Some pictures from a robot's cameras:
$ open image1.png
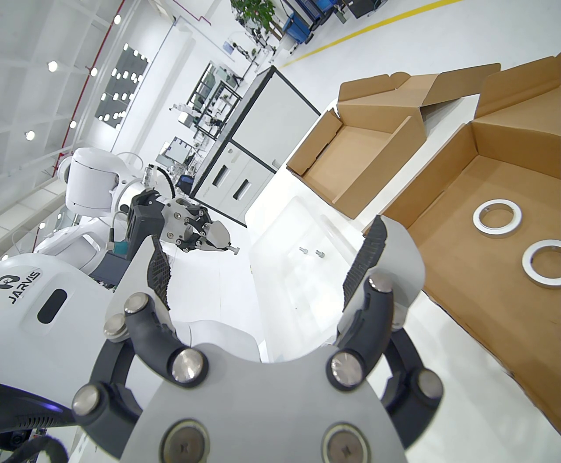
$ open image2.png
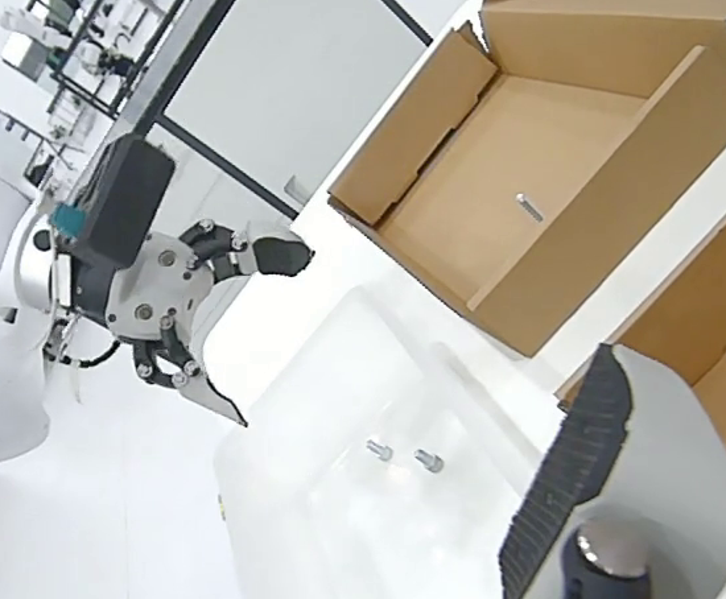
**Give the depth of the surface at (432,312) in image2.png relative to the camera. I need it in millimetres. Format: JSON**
{"value_mm": 572}

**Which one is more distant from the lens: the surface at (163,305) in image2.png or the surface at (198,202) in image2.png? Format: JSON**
{"value": "surface at (198,202) in image2.png"}

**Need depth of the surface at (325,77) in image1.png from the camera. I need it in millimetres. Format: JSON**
{"value_mm": 2824}

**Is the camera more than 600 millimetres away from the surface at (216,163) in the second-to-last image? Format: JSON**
{"value": true}

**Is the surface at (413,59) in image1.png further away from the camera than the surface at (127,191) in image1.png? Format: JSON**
{"value": true}

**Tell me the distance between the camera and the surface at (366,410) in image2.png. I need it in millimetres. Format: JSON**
{"value_mm": 543}

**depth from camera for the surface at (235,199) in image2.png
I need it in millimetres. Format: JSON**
{"value_mm": 1157}

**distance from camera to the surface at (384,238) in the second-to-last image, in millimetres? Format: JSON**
{"value_mm": 84}

